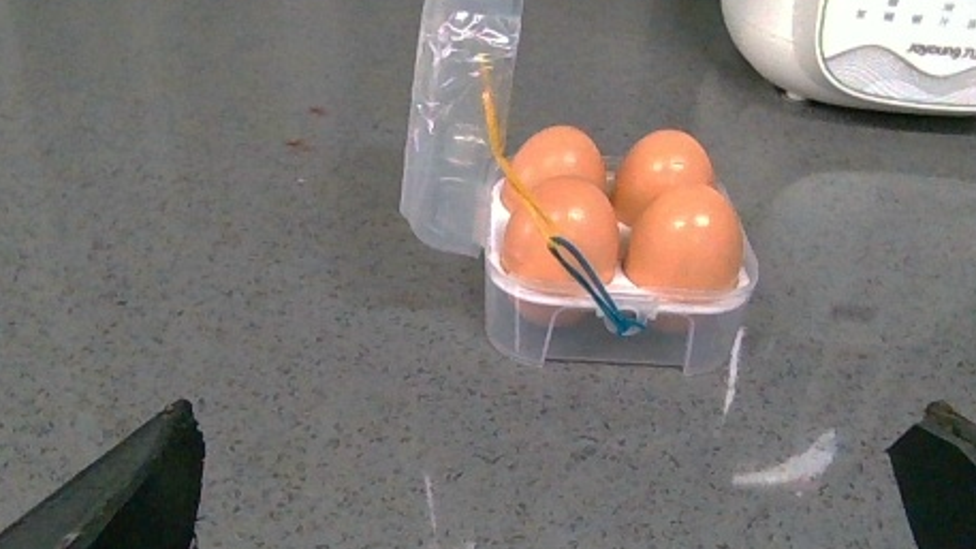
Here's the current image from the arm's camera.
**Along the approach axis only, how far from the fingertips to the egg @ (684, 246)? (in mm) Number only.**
184

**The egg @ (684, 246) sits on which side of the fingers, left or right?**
right

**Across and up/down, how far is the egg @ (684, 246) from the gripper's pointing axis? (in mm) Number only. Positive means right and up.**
66, -78

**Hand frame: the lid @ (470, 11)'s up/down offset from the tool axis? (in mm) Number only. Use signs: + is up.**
4

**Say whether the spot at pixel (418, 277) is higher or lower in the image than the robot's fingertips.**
Higher.

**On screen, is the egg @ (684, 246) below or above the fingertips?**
Above.

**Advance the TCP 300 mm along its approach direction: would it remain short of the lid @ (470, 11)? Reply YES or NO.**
NO.

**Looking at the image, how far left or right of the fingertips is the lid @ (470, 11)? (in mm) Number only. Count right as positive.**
-9

